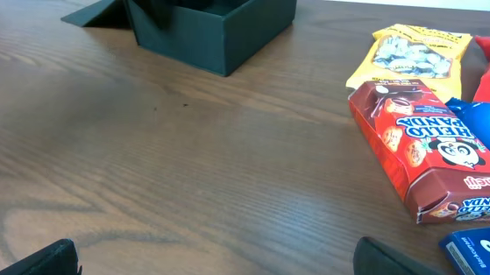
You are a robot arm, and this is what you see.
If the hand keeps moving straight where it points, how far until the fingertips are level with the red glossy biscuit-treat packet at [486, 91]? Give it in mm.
About 220 millimetres
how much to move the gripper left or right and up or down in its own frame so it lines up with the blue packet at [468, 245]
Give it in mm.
Right 172 millimetres, down 62 millimetres
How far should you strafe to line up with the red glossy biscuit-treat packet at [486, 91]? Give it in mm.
Right 279 millimetres
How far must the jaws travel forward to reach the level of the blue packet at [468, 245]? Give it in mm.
About 77 millimetres
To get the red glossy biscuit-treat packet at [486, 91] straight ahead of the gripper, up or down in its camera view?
Up
